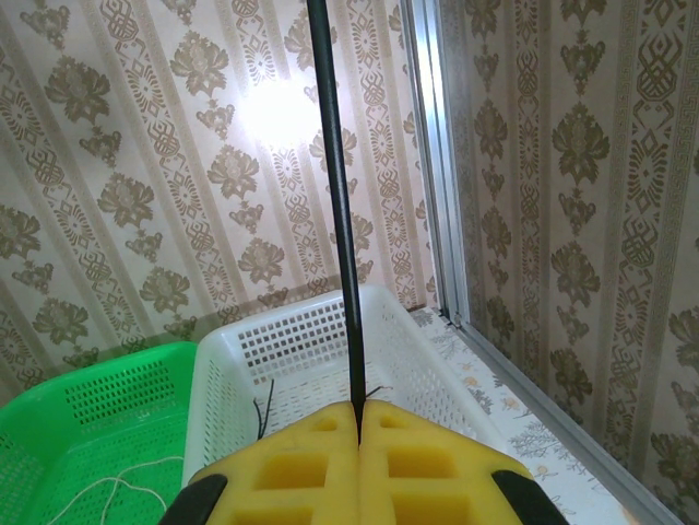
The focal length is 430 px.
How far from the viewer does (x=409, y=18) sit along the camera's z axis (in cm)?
54.7

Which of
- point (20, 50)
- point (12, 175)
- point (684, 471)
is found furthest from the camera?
point (12, 175)

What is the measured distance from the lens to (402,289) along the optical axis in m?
0.719

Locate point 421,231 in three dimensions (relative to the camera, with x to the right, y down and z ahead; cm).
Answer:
(11.0, -5.0, 68.9)

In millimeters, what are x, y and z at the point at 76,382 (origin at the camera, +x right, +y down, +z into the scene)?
(-364, 158, 557)

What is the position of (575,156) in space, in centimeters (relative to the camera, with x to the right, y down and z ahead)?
(20.5, -9.7, 39.1)

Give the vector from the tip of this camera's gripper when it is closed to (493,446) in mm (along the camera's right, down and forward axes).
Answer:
(111, 112, 246)

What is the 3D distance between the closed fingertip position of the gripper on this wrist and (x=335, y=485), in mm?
32

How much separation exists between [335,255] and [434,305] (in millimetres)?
210

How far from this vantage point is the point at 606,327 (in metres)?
0.416

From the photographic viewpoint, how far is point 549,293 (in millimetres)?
490

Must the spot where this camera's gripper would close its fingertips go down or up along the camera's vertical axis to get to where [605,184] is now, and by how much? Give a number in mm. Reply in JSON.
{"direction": "up", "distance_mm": 103}

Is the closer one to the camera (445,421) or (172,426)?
(445,421)

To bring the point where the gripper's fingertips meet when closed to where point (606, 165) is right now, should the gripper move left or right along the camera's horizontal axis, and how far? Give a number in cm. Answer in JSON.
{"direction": "right", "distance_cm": 21.4}

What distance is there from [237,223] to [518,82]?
393 millimetres

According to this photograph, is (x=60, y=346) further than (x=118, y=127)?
Yes

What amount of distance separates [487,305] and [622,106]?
1.230 feet

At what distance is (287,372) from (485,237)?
1.107 feet

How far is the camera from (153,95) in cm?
51.3

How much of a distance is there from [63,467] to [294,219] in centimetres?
44.2

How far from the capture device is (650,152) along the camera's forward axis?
0.316m

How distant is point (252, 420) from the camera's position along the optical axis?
54.6 cm

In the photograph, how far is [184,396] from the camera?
1.937ft

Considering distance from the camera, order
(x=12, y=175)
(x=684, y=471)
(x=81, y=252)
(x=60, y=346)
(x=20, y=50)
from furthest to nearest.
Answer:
(x=60, y=346) > (x=81, y=252) > (x=12, y=175) > (x=20, y=50) > (x=684, y=471)

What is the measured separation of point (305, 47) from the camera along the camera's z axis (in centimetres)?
54.1

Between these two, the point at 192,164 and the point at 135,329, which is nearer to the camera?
the point at 192,164

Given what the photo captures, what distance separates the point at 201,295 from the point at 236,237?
0.102 meters
